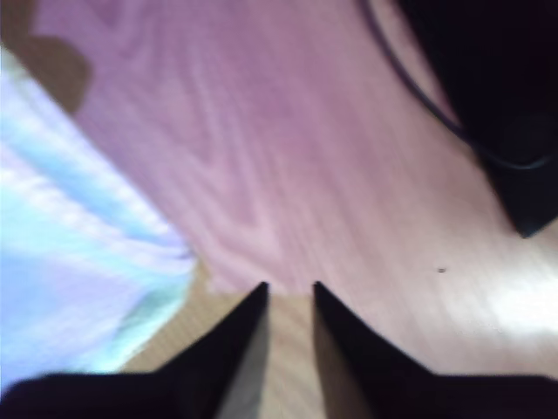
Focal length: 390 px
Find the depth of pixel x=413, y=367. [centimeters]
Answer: 7.9
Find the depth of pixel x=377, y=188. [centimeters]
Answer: 21.7
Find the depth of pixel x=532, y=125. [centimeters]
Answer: 26.9
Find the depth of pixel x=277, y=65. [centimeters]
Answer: 21.0
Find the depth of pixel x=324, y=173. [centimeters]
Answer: 20.6
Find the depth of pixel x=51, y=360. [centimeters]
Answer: 13.9
